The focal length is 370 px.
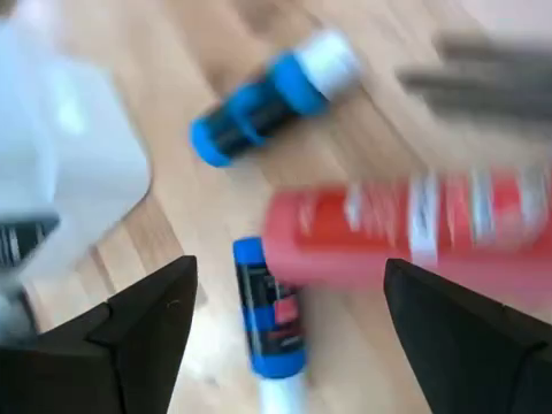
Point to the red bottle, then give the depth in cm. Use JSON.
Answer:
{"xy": [429, 230], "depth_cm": 13.9}

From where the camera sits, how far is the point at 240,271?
204 millimetres

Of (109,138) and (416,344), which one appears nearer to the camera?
(416,344)

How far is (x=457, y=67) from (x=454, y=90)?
1.0cm

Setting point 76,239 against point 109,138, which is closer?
point 109,138

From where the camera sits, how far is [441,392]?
0.268 ft

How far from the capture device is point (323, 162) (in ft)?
0.700

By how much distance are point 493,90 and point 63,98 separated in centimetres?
24.2

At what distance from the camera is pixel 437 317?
82 millimetres

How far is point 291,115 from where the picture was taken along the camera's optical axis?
0.640 ft

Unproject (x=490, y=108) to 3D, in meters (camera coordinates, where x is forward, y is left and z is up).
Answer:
(0.173, -0.096, 0.044)

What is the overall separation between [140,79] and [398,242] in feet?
0.766

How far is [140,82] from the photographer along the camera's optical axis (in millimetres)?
284

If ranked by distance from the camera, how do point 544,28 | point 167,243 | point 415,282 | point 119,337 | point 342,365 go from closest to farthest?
1. point 119,337
2. point 415,282
3. point 544,28
4. point 342,365
5. point 167,243

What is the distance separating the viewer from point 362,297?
0.674 feet

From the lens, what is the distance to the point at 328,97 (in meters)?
0.191

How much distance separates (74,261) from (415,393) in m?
0.300

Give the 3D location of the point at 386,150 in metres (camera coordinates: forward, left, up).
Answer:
(0.196, -0.057, 0.029)
